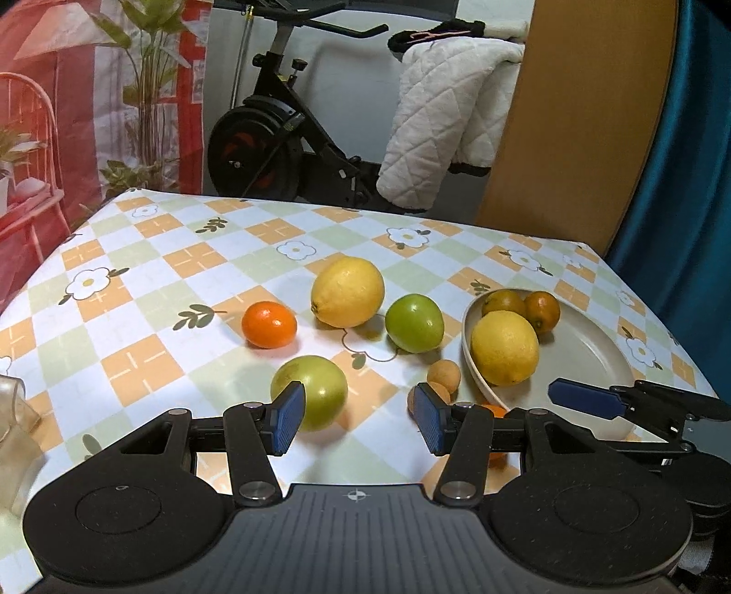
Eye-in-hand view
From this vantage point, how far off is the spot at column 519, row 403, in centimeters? 24.6 centimeters
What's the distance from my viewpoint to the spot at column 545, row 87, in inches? 18.9 inches
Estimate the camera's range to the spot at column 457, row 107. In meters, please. 0.674 meters
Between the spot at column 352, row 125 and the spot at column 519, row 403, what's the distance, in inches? 51.2 inches
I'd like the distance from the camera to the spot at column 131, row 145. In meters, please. 0.689 meters
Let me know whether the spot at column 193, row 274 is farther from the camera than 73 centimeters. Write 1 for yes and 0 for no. 0
